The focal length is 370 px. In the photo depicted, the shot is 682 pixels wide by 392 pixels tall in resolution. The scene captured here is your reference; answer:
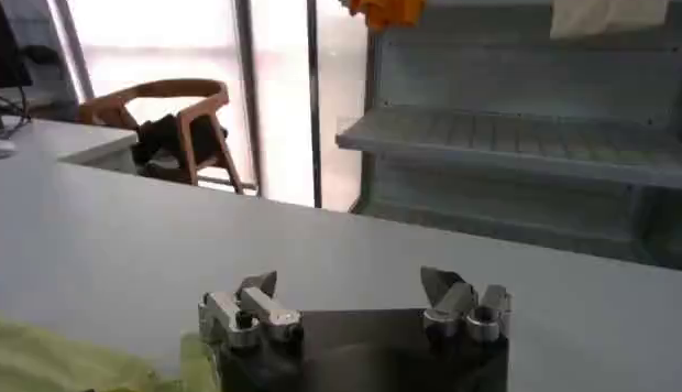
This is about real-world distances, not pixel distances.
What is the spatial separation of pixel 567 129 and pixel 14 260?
122.1cm

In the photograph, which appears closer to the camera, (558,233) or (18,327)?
(18,327)

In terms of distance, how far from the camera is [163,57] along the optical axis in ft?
6.37

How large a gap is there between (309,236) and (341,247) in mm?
45

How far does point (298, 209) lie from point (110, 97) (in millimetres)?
1588

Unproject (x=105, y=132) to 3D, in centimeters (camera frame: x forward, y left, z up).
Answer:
(86.5, 56.1, 15.0)

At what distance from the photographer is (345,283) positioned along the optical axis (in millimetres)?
358

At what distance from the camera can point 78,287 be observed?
1.167 feet

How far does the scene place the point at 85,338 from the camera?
0.30m

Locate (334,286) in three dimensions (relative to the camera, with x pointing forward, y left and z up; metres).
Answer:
(0.354, 0.006, -0.088)

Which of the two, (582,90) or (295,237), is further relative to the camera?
(582,90)

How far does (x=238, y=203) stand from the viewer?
20.50 inches

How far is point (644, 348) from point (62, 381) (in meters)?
0.44

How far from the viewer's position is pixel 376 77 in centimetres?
129.9

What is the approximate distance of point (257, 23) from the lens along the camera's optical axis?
1643 mm

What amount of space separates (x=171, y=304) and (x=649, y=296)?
17.59 inches

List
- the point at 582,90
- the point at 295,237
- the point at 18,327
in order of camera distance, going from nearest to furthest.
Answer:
the point at 18,327 < the point at 295,237 < the point at 582,90

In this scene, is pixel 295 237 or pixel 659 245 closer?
pixel 295 237

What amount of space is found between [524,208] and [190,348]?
121.9 cm

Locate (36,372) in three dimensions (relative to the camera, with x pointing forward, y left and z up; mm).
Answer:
(269, 227, -132)

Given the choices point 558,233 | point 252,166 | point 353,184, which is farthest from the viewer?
point 252,166

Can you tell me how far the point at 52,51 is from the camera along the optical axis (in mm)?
2173

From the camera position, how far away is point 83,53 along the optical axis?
7.050ft
